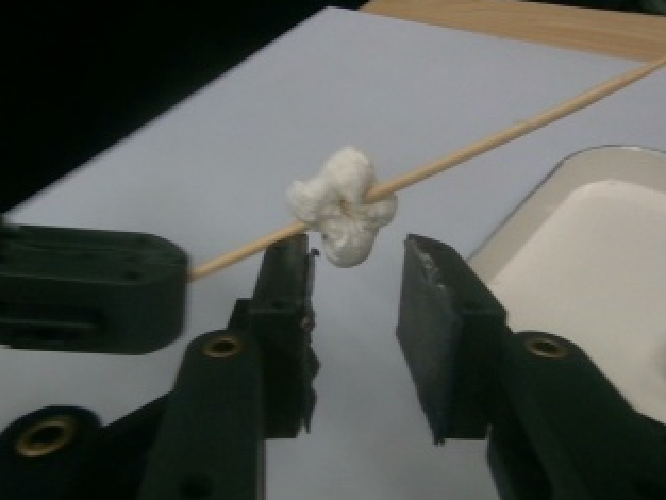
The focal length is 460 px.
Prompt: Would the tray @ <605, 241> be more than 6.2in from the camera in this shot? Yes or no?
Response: Yes.

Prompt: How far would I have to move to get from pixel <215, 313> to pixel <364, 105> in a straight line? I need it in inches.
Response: 7.7in.

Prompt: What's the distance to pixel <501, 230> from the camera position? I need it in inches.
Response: 8.6in.

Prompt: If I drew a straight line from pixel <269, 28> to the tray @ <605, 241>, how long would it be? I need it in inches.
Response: 18.6in.

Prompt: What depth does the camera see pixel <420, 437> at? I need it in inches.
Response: 7.2in.

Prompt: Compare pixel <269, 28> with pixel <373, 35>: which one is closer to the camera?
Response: Pixel <373, 35>.

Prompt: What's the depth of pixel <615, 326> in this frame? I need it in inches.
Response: 7.7in.

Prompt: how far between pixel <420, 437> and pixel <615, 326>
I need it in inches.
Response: 3.7in.

